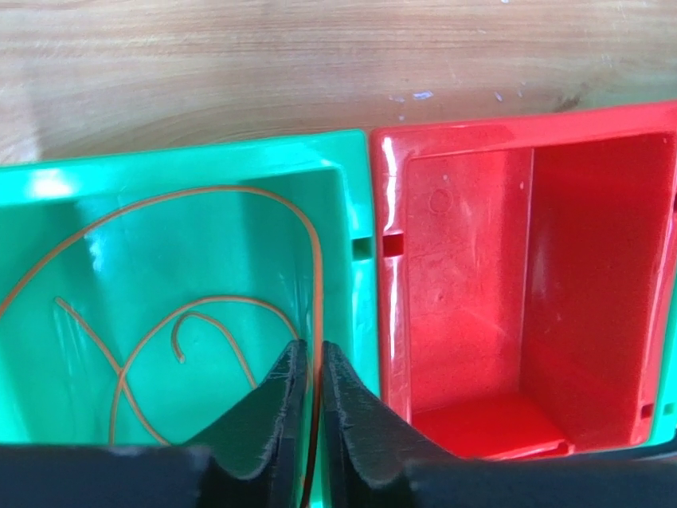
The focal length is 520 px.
Operator: From the fingertips, how far forward (along the gripper axis) is the glossy red plastic bin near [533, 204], in cm? Roughly is fine. Answer in JSON.
Robot: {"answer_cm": 12}
Operator: Need the left-right offset of the glossy red plastic bin wrt the fingertips. Report lengths in cm. Roughly is fine. Answer in JSON. Use signs: + is right.
Robot: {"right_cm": 11}
